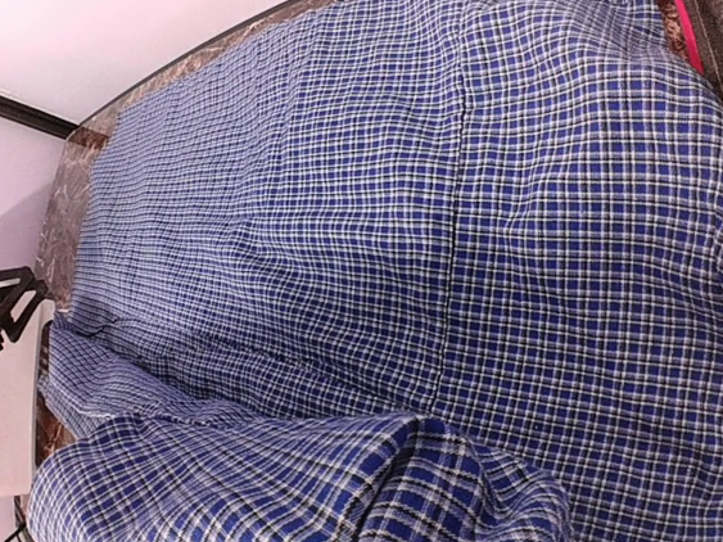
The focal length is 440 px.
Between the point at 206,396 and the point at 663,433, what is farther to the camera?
the point at 206,396

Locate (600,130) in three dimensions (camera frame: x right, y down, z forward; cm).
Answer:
(8.9, -5.3, 14.2)

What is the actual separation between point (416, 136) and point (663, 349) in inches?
5.67

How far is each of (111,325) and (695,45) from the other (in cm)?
48.1

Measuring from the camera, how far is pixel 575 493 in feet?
0.47

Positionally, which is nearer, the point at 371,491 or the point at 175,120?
the point at 371,491

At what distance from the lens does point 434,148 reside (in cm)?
19.9

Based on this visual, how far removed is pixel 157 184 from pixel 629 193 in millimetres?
372

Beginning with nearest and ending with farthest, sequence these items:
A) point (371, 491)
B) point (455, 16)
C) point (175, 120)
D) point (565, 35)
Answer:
point (371, 491)
point (565, 35)
point (455, 16)
point (175, 120)

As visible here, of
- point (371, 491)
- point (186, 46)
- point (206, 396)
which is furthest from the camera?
point (186, 46)

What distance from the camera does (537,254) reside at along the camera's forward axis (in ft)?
0.55

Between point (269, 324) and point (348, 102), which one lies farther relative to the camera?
point (269, 324)

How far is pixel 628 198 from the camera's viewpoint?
0.14 meters

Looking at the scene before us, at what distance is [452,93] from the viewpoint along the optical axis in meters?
0.20

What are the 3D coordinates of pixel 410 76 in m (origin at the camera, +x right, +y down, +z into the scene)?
(0.025, -0.101, 0.213)

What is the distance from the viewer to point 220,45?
1.231 feet

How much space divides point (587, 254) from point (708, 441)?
0.09 metres

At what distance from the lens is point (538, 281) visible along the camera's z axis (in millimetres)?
168

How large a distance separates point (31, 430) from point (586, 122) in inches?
27.16

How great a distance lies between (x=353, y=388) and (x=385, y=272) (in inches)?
2.33

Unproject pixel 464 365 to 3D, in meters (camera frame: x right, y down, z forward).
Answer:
(0.045, 0.041, 0.187)

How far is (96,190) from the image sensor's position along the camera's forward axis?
1.450ft

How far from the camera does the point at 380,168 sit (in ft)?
0.69
